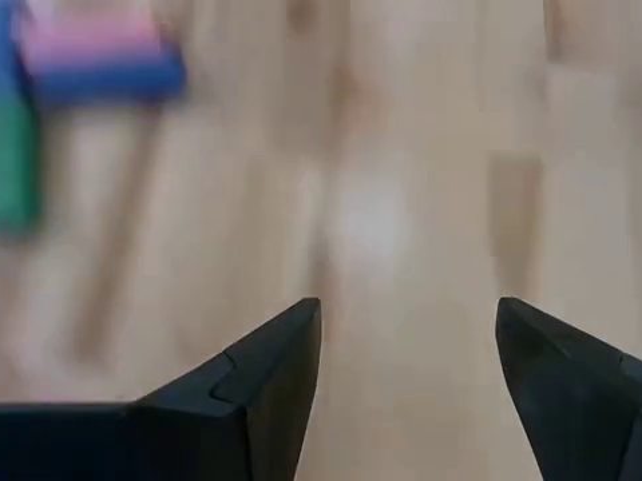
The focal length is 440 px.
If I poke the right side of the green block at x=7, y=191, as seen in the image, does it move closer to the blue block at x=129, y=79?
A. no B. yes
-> A. no
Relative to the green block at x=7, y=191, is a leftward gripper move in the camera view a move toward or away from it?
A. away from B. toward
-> B. toward
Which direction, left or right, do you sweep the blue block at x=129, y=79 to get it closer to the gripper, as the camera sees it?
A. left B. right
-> B. right
